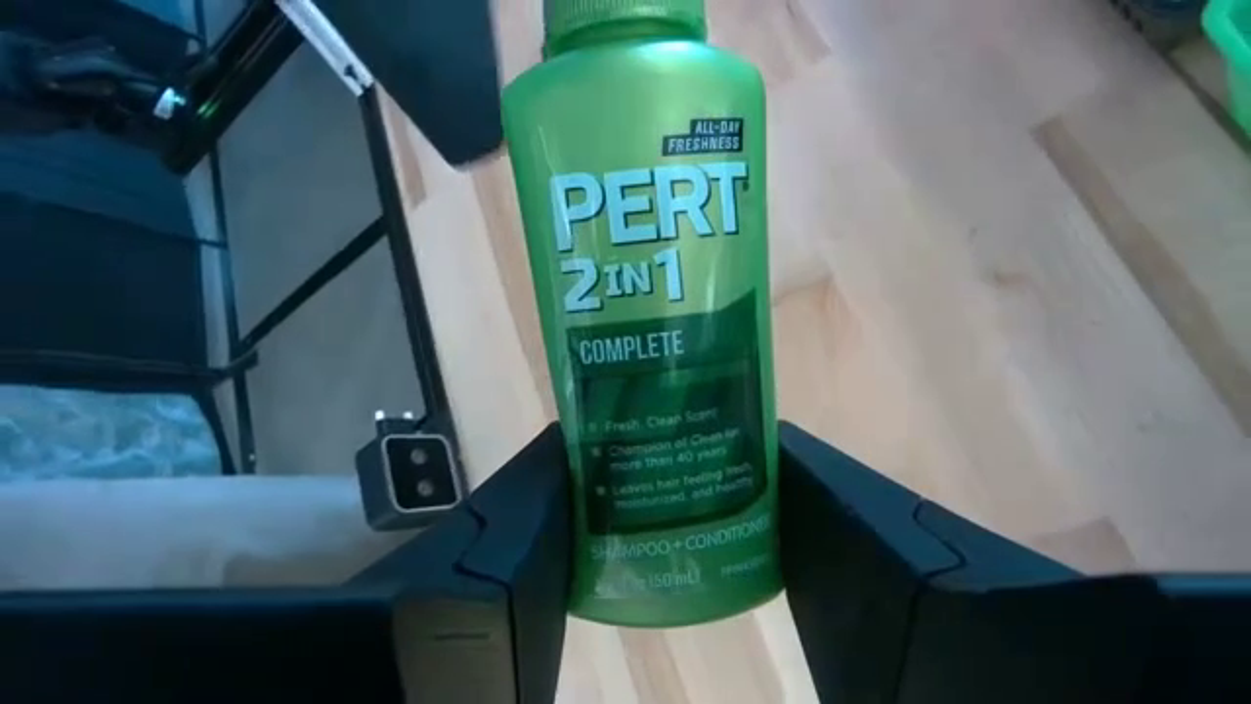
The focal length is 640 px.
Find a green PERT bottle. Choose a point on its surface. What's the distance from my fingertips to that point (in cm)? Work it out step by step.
Where the fingertips would meet: pixel (686, 462), depth: about 10.9 cm
Green PERT bottle: pixel (636, 108), depth: about 7.7 cm
Ahead = object depth - fingertip depth = 7.7 - 10.9 = -3.2 cm
Right of the fingertips: about -0.9 cm
Down from the fingertips: about -4.8 cm
Straight-line distance = sqrt(ahead^2 + right^2 + down^2) = sqrt((-3.2)^2 + (-0.9)^2 + (-4.8)^2) = 5.8 cm
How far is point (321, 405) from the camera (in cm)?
204.7
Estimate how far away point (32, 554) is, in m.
0.74
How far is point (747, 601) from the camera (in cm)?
8.7
